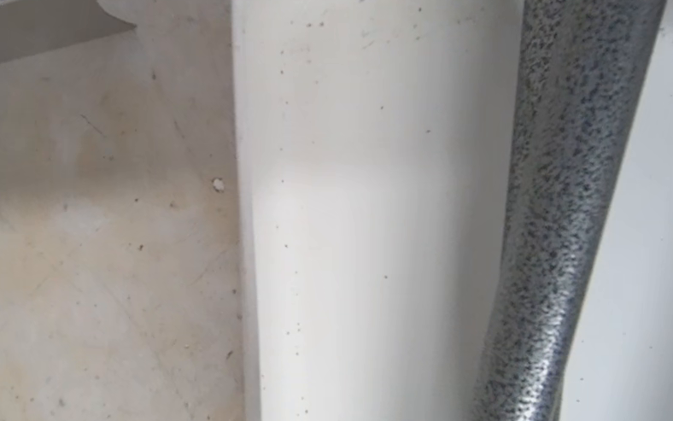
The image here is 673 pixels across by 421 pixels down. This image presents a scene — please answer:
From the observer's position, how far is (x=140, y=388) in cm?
18.7

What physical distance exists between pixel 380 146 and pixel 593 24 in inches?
2.73

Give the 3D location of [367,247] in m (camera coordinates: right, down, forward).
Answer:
(0.009, 0.012, 0.201)

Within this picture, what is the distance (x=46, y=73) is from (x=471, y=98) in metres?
0.139

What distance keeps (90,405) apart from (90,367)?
0.041 feet

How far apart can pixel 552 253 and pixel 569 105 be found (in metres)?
0.034

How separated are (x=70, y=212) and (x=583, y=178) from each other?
148mm

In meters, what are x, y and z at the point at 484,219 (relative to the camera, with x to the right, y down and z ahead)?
(0.048, 0.004, 0.207)

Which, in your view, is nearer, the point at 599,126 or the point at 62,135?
the point at 599,126

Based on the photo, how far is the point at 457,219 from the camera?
20.4 cm

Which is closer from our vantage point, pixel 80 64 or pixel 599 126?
pixel 599 126

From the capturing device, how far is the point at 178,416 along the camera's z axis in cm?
19.1

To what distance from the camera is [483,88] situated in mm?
202

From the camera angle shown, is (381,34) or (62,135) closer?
(62,135)

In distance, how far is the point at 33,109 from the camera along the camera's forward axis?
0.171 metres

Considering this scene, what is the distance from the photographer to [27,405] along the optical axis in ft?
0.582

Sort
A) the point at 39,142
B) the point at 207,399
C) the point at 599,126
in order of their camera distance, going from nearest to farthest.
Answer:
1. the point at 599,126
2. the point at 39,142
3. the point at 207,399

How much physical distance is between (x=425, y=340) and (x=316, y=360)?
0.038m

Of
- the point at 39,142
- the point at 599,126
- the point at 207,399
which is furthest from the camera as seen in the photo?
the point at 207,399

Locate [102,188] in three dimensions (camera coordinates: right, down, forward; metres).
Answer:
(-0.077, -0.007, 0.179)

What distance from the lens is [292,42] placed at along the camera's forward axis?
189 mm

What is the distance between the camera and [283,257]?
0.196m

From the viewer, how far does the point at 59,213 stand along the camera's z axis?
0.175 metres
